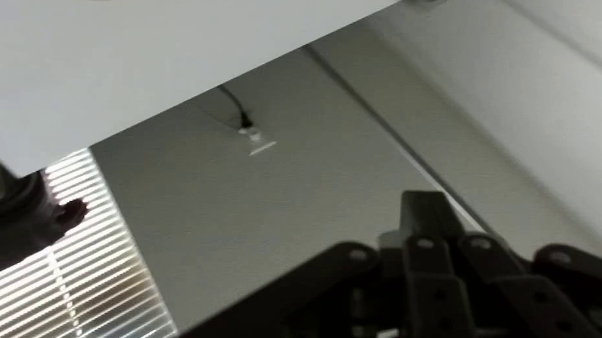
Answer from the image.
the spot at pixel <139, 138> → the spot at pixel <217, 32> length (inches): 23.5
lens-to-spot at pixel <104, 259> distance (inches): 40.7
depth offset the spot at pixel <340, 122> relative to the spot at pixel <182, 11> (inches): 22.8
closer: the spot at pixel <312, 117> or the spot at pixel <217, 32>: spot at pixel <217, 32>
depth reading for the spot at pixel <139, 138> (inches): 43.9
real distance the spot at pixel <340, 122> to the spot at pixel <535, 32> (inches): 18.3
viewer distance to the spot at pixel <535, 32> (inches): 31.3
